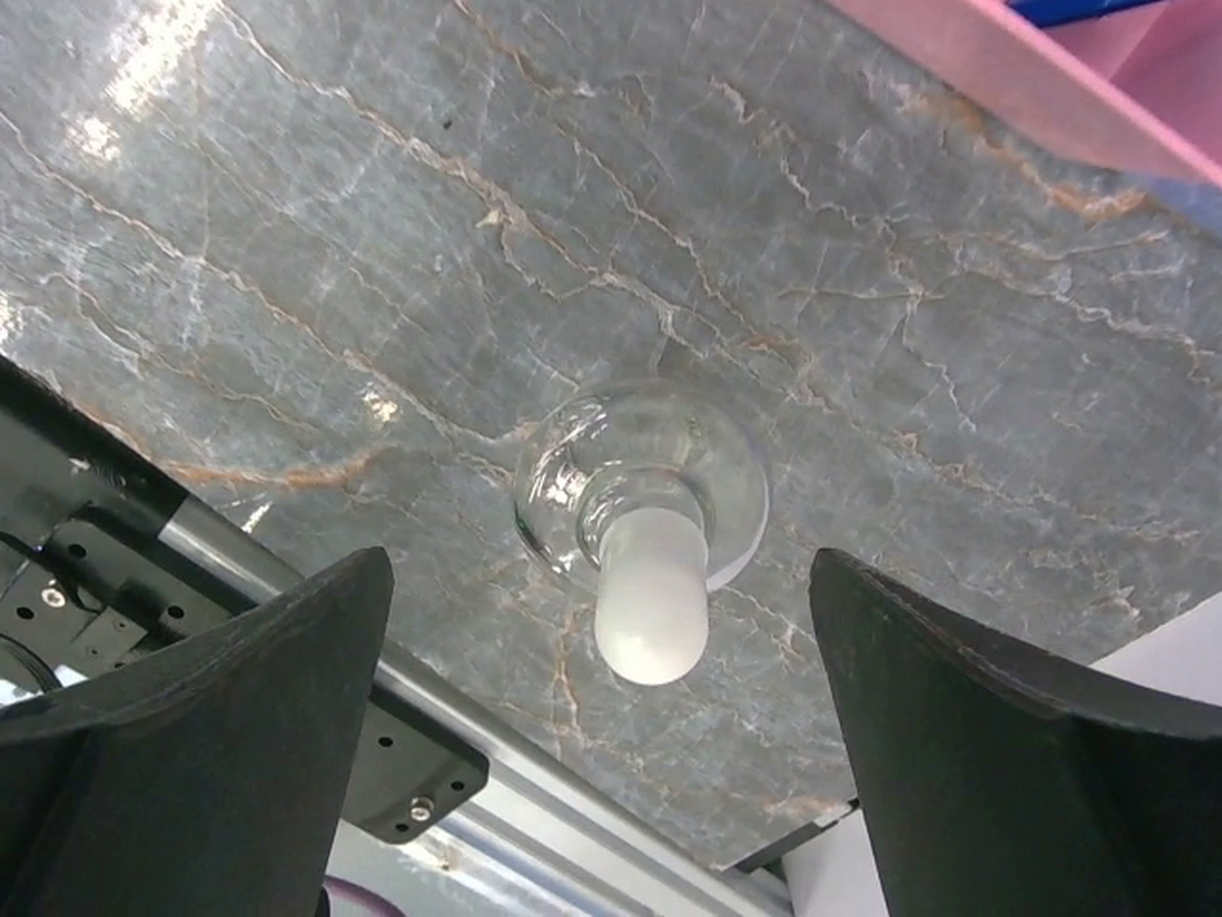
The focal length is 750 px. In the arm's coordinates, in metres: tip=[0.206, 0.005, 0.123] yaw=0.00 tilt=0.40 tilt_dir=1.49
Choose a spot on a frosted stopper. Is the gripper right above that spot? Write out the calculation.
Frosted stopper: at (652, 619)
Spot straight below the gripper: (588, 368)
Gap right in the image ≈ 0.012 m
Gap up in the image ≈ -0.023 m
Image right, in the arm's axes = (cos(yaw), sin(yaw)) = (cos(0.00), sin(0.00)) = (1.000, 0.000)
Image up, in the arm's axes = (-sin(yaw), cos(yaw)) = (0.000, 1.000)
Move = gap right × image right + gap up × image up = 0.012 × (1.000, 0.000) + (-0.023) × (0.000, 1.000) = (0.012, -0.023) m
Target = tip + move = (0.206, 0.005) + (0.012, -0.023) = (0.218, -0.018) m
Distance to move = √(0.012² + (-0.023)²) = 0.026 m
Lined up (within 0.02 m)? 0.026 ≥ 0.02, so no
